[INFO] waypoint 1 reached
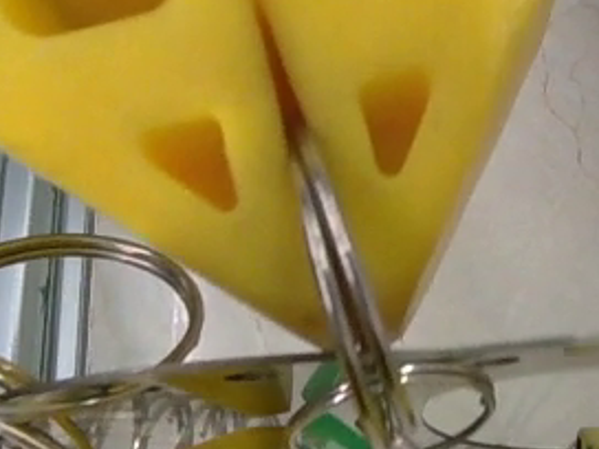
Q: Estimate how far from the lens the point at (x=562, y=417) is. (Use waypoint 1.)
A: 227 mm.
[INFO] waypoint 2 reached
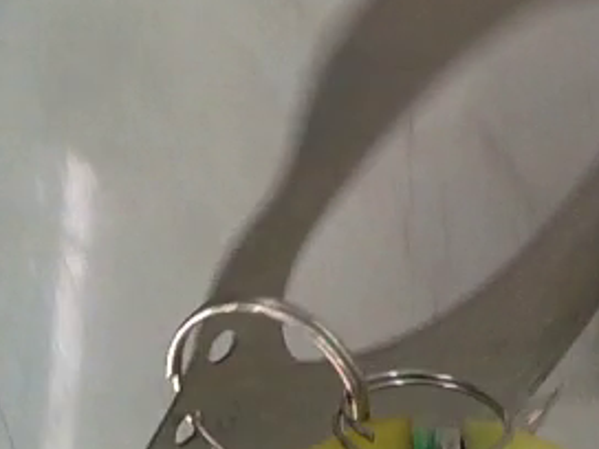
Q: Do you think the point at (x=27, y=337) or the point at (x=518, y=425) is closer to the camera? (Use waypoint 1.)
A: Going with the point at (x=518, y=425).
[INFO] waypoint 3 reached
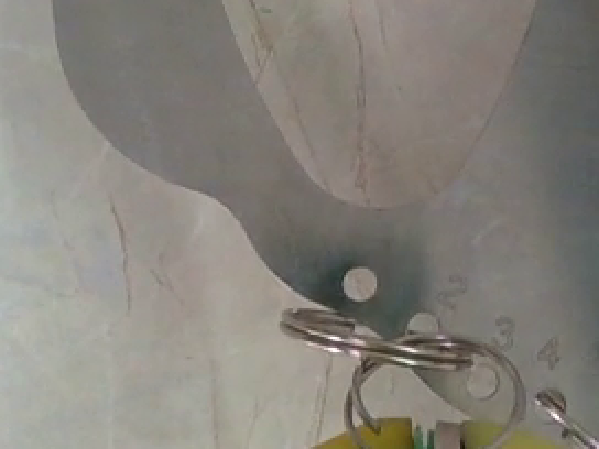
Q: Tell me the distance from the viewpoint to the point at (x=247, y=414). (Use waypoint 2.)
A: About 222 mm from the camera.
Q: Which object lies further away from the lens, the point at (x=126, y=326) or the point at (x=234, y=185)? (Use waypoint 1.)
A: The point at (x=126, y=326), by depth.
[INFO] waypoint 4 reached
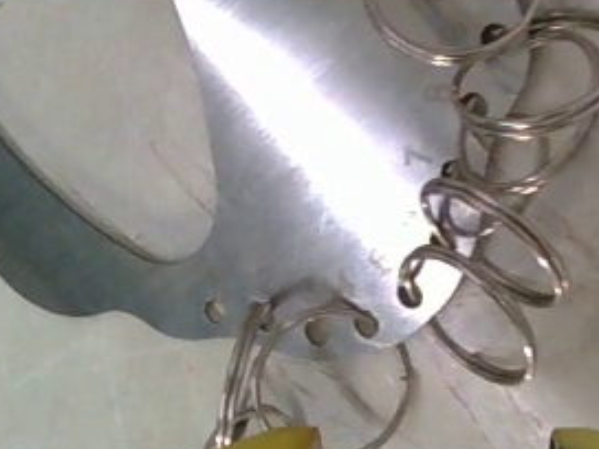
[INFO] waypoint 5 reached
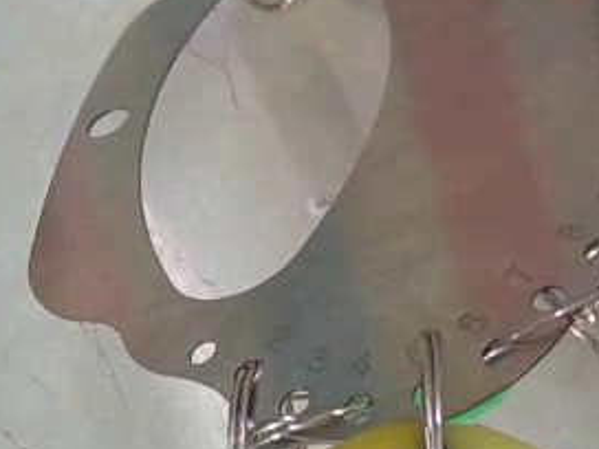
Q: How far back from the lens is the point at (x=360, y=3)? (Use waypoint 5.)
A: Depth: 225 mm.
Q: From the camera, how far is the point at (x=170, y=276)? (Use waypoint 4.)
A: It's 150 mm away.
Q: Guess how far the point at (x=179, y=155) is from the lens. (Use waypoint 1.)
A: I'd say 59 mm.
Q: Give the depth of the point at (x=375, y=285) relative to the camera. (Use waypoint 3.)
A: Close to 143 mm.
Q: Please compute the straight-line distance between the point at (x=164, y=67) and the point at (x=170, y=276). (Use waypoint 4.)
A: Roughly 35 mm.
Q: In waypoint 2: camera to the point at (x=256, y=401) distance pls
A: Depth: 223 mm.
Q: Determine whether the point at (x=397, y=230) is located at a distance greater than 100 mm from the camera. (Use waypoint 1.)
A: nope
